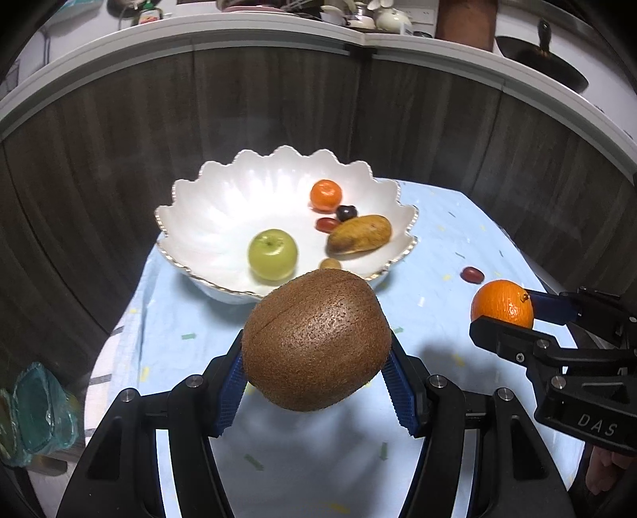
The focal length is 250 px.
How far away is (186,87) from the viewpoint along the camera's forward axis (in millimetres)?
301

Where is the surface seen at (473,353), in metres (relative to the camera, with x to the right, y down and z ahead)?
(0.161, 0.084, 0.202)

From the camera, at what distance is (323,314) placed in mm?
83

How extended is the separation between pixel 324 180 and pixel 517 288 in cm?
27.5

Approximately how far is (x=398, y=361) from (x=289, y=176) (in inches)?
12.86

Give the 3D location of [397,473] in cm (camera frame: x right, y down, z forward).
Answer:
(6.1, 15.0, 12.8)

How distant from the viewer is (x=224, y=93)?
359mm

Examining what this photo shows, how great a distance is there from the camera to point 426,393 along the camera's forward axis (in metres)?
0.073

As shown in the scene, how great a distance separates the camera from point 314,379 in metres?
0.077

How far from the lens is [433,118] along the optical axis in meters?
0.440

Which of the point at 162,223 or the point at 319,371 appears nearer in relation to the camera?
the point at 319,371

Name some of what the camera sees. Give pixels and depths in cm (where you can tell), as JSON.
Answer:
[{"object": "teal plastic container", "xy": [36, 414]}, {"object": "white scalloped bowl", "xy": [207, 198], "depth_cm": 29.3}, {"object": "mandarin", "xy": [503, 306], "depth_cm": 10.7}, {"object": "brown kiwi", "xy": [316, 338], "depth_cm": 8.0}]

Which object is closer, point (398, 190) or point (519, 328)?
point (519, 328)

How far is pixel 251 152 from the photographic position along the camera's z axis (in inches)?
13.09

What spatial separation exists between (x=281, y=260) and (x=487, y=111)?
516 mm

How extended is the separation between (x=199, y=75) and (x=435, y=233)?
49.6cm

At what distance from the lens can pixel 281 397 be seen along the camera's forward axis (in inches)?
3.13

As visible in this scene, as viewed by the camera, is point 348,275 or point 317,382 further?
point 348,275
